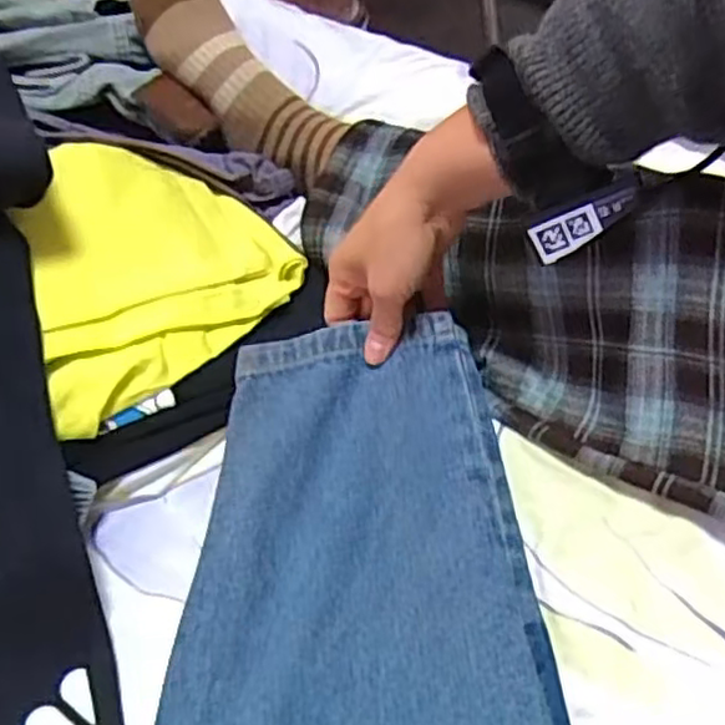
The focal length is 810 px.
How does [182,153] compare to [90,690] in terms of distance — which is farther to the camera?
[182,153]

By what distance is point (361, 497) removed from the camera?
1.519ft

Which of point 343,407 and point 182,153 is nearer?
point 343,407

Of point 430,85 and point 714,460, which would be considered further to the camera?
point 430,85

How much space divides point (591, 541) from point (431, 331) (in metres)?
0.16

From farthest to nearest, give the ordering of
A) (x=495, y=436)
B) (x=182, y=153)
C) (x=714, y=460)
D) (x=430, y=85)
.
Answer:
1. (x=430, y=85)
2. (x=182, y=153)
3. (x=495, y=436)
4. (x=714, y=460)

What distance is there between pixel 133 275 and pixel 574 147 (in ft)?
0.97

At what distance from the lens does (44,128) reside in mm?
616

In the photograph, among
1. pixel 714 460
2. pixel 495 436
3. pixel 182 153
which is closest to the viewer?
pixel 714 460

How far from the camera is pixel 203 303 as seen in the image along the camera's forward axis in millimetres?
546

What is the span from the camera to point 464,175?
43.6 cm

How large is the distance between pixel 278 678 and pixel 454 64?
0.54 meters

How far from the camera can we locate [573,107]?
0.38m

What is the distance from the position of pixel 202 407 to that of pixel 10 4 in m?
0.45

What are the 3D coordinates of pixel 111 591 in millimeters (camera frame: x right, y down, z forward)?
(-139, 129, 490)

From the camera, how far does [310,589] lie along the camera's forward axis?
17.31 inches

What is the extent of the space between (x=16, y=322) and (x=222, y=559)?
0.618ft

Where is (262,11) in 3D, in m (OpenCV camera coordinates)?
(-0.092, -0.337, 0.776)

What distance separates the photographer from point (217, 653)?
0.43 meters

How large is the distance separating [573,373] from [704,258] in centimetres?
11.9

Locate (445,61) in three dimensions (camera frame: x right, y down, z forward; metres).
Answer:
(0.078, -0.277, 0.723)

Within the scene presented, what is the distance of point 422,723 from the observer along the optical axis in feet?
1.33

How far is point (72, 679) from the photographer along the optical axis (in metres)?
0.45
